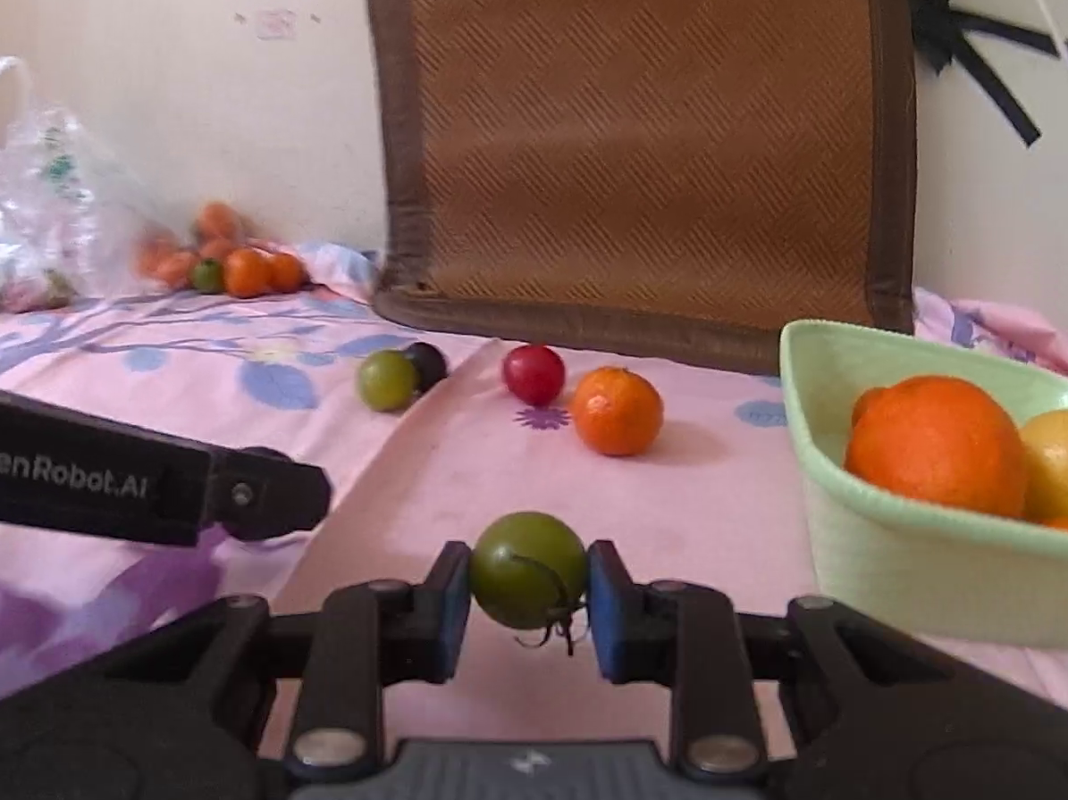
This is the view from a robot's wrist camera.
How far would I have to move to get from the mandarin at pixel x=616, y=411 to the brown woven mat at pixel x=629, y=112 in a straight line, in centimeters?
Approx. 25.0 centimeters.

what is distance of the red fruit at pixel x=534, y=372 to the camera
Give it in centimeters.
Approx. 30.3 centimeters.

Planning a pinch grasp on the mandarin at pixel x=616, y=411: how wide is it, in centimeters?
Approx. 3.9 centimeters.

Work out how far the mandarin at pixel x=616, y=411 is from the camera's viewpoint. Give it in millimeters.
Approx. 259 millimeters.

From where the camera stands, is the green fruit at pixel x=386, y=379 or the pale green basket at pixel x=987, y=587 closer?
The pale green basket.

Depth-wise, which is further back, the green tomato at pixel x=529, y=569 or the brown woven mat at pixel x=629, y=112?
The brown woven mat.

